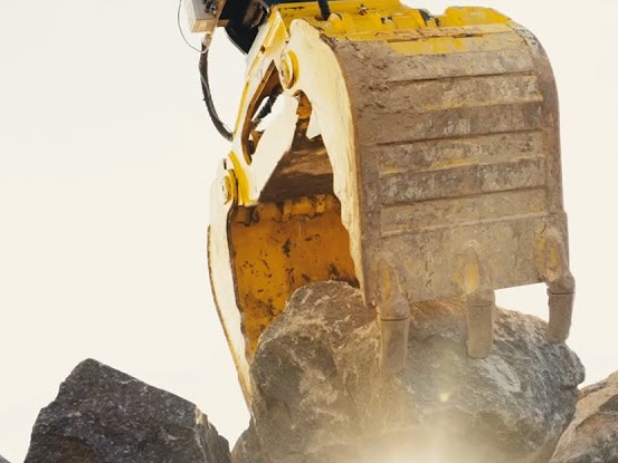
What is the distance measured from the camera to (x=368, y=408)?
451cm

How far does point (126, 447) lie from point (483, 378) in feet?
3.80

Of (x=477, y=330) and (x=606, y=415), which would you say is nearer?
(x=477, y=330)

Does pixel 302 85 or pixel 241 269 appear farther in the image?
pixel 241 269

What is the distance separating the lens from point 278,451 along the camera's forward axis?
476 cm

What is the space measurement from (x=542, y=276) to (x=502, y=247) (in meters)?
0.14

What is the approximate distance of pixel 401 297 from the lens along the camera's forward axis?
153 inches

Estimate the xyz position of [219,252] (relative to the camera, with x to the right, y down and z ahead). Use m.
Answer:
(-0.32, 0.08, 5.32)

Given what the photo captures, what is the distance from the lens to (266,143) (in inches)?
187

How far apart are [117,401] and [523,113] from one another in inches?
66.4

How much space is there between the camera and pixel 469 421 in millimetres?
4437

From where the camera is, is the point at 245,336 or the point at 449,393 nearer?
the point at 449,393

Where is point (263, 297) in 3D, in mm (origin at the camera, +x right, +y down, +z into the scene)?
(-162, 235, 5252)

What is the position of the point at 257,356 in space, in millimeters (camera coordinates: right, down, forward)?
(-164, 405, 4767)

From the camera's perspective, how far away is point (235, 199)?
16.8ft

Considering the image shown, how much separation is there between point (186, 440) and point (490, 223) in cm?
139

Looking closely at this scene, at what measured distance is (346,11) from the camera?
4.55 m

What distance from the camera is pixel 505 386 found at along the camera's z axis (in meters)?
4.52

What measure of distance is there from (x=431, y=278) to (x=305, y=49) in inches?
31.8

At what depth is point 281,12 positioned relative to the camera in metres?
4.57

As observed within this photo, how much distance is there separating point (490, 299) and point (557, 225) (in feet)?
0.91
